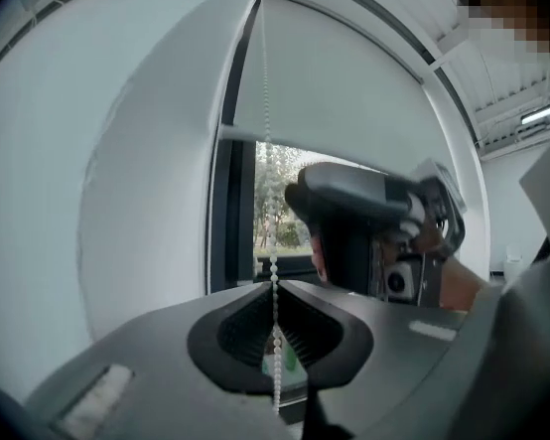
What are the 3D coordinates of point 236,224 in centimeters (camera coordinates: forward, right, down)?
(29.3, -7.6, 1.0)

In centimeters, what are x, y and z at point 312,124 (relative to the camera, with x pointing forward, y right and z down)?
(25.9, 7.5, -18.7)

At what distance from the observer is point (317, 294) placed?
0.089 m

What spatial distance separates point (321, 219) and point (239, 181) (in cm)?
22.3

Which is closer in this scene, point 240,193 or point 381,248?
point 381,248

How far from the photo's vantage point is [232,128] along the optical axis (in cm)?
21.8

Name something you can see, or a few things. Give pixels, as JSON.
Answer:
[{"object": "bead chain", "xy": [269, 158]}]

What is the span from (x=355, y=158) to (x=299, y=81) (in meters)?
0.219

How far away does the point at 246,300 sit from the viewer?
0.081 metres

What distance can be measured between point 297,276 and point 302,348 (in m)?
0.260

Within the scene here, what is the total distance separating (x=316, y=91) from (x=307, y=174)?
1.079 ft

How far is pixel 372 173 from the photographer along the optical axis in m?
0.088

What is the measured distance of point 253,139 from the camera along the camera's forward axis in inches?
9.01

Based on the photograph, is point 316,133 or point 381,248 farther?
point 316,133

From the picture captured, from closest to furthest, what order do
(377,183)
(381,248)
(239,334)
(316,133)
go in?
1. (239,334)
2. (377,183)
3. (381,248)
4. (316,133)

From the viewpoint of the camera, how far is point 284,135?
0.243 m

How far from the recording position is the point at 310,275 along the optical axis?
1.112 ft

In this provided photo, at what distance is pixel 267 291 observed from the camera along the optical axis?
0.097 metres
